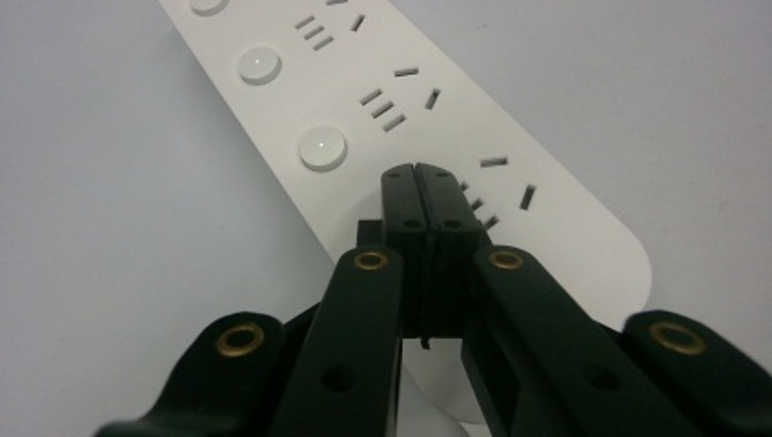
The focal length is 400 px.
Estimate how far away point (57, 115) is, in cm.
18.9
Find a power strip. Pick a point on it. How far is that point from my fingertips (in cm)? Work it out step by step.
Where the fingertips would meet: pixel (421, 225), depth ≈ 11.2 cm
Power strip: pixel (352, 101), depth ≈ 13.0 cm
Ahead = object depth − fingertip depth = 13.0 − 11.2 = 1.8 cm
Right of the fingertips ≈ -2.1 cm
Down from the fingertips ≈ -4.1 cm
Distance = √(ahead² + right² + down²) = √(1.8² + (-2.1)² + (-4.1)²) = 4.9 cm
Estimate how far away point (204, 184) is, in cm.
16.3
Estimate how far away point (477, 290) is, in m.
0.073
